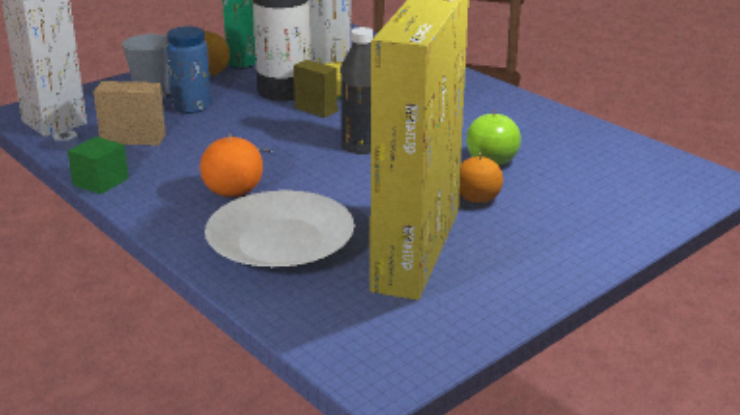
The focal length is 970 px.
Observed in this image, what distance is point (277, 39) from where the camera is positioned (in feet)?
4.909

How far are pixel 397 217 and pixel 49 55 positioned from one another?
646 millimetres

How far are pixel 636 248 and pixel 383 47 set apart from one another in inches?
17.11

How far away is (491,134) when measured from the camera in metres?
1.308

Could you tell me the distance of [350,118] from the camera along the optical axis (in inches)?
53.52

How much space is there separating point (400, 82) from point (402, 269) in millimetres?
219

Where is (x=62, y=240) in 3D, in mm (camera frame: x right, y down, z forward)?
(-864, 89, 2753)

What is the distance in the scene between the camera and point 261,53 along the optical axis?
4.987 feet

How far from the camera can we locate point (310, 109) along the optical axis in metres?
1.501

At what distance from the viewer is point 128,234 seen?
1.193 m

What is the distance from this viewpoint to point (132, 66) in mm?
1545

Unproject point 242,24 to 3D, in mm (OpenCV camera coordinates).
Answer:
(-216, -312, 1625)

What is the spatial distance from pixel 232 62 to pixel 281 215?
1.730ft

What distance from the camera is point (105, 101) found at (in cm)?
137.6
